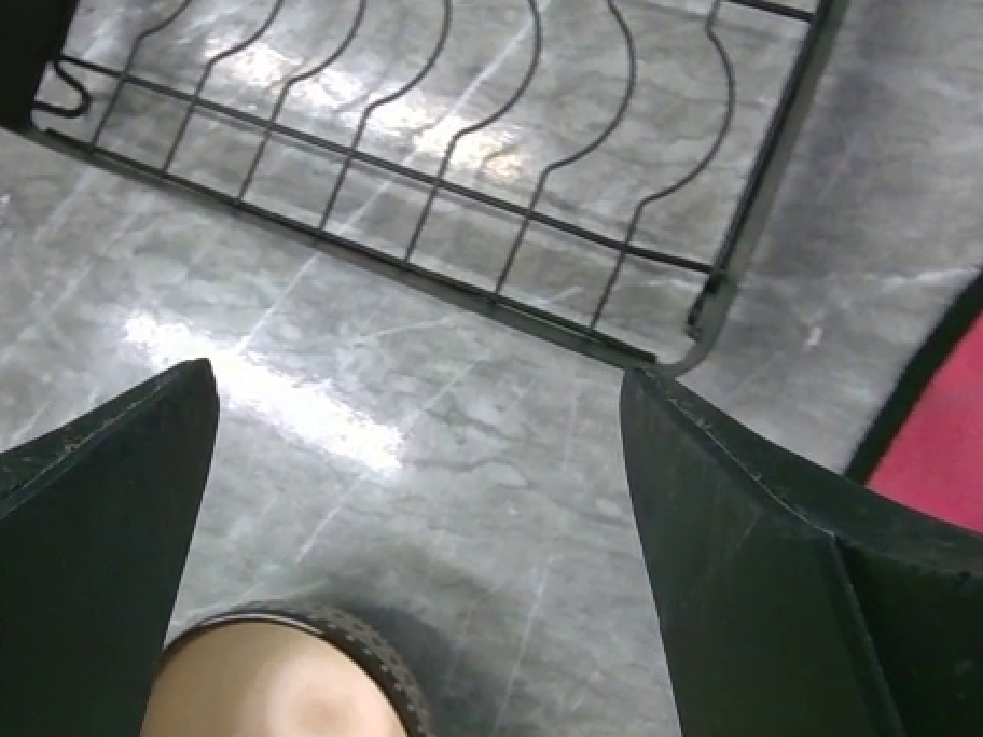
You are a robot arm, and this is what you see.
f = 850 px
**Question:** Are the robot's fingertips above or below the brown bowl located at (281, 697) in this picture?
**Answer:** above

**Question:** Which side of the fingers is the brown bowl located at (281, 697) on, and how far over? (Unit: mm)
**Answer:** 59 mm left

